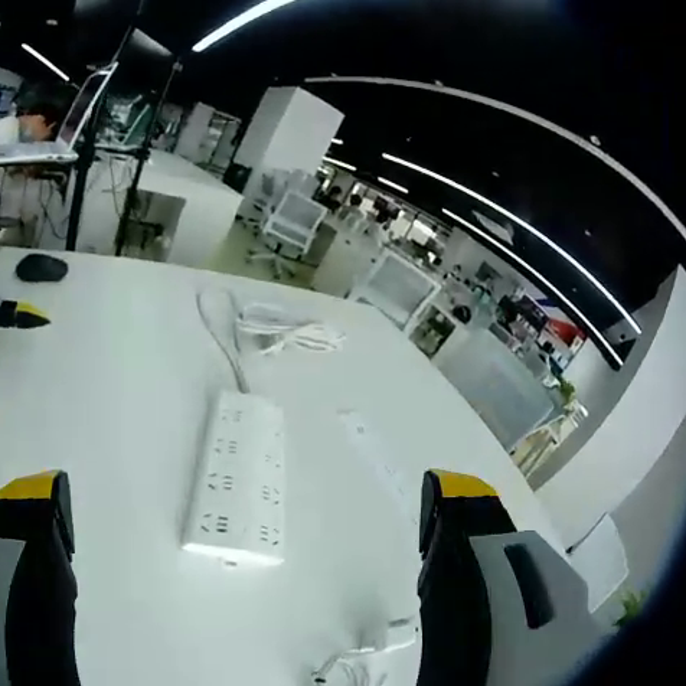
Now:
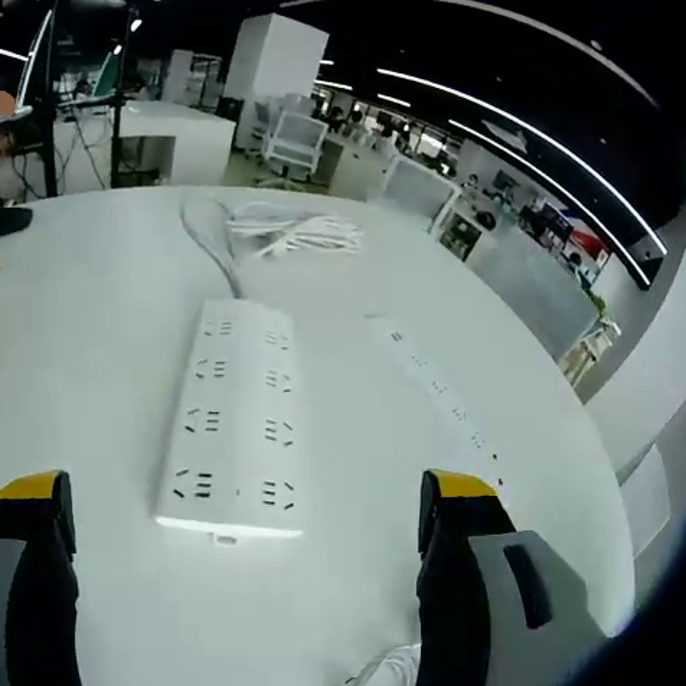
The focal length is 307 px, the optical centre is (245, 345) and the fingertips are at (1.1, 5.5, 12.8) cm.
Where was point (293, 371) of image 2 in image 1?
[282, 452]
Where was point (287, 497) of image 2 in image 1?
[274, 537]
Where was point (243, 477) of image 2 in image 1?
[248, 521]
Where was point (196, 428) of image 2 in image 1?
[216, 487]
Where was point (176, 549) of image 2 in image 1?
[193, 569]
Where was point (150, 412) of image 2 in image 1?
[178, 470]
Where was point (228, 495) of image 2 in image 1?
[238, 531]
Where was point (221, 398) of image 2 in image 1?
[233, 467]
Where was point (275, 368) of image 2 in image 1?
[270, 448]
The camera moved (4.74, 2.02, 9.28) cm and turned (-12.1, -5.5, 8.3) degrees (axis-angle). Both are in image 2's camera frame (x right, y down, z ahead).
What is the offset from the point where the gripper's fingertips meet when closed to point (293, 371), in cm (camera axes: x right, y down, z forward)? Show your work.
Match in image 1: (282, 452)
Lens distortion: too large to triangulate
Depth by eye ~ 25.0 cm
Right of the camera = (x - centre x) * depth / focal length = (293 - 245) * 25.0 / 307 = 3.9 cm
Down from the camera = (y - centre y) * depth / focal length = (371 - 345) * 25.0 / 307 = 2.1 cm
Offset = (right, down, depth) - fingertips = (3.9, 2.1, 25.0) - (1.1, 5.5, 12.8) = (2.8, -3.4, 12.2) cm
Is that point where the fingertips would close? no
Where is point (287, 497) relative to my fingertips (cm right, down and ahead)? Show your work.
Match in image 1: (274, 537)
Lens distortion: too large to triangulate
Depth by eye ~ 17.0 cm
Right of the camera ~ 2.6 cm
Down from the camera ~ 9.4 cm
Offset = (right, down, depth) - fingertips = (2.6, 9.4, 17.0) - (1.1, 5.5, 12.8) = (1.5, 3.9, 4.2) cm
Is that point where the fingertips would close? no
